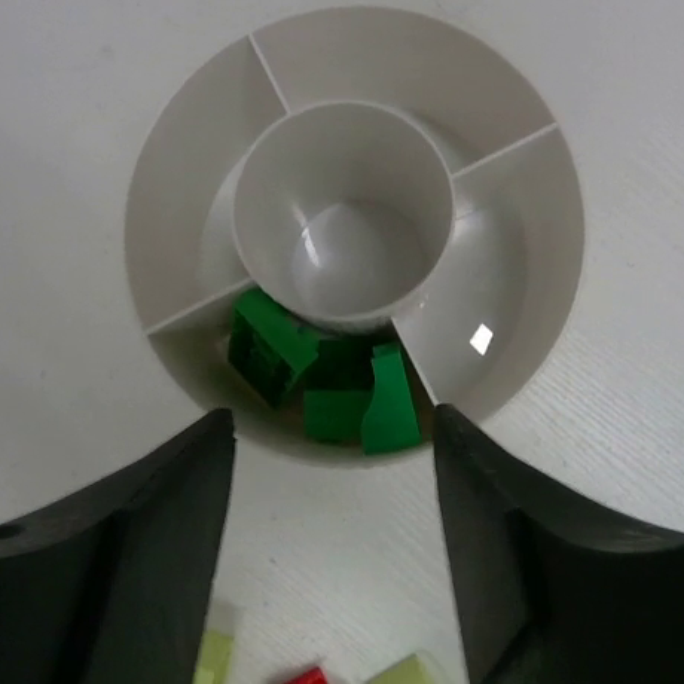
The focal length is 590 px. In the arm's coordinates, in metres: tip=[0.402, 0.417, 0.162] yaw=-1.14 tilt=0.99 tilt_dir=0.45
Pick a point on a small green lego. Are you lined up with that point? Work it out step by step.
Small green lego: at (388, 428)
Going straight down, the gripper lands at: (346, 416)
Offset right in the image ≈ 0.014 m
Offset up in the image ≈ -0.004 m
Image right, in the arm's axes = (cos(yaw), sin(yaw)) = (cos(-1.14), sin(-1.14)) = (0.418, -0.909)
Image up, in the arm's axes = (-sin(yaw), cos(yaw)) = (0.909, 0.418)
Move = offset right · image right + offset up · image up = 0.014 · (0.418, -0.909) + (-0.004) · (0.909, 0.418) = (0.002, -0.014) m
New position = tip + move = (0.402, 0.417) + (0.002, -0.014) = (0.404, 0.403) m
Distance to move = √(0.002² + (-0.014)²) = 0.014 m
Lined up (within 0.02 m)? 0.014 < 0.02, so yes
